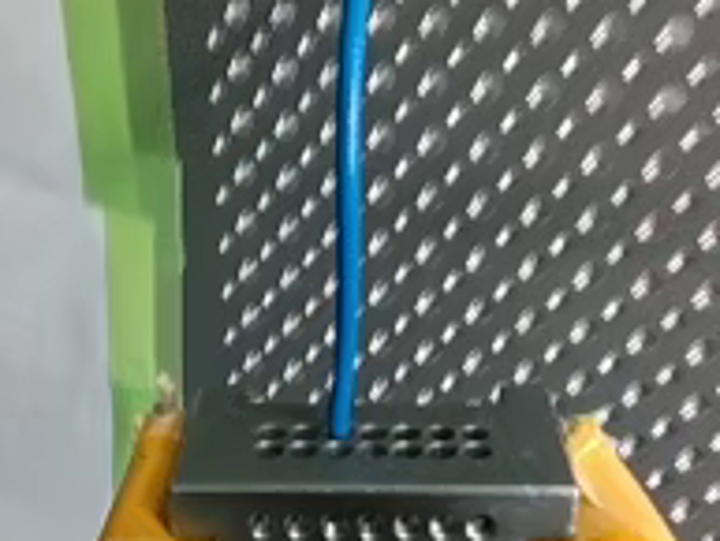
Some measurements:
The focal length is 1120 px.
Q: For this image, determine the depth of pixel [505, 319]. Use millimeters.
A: about 403 millimeters
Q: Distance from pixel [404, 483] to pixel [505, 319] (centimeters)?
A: about 28.5 centimeters
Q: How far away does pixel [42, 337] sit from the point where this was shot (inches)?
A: about 20.9 inches
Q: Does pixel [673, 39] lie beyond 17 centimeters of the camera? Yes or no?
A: yes
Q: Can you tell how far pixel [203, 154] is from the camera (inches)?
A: about 17.5 inches
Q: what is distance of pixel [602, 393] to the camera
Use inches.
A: about 15.5 inches
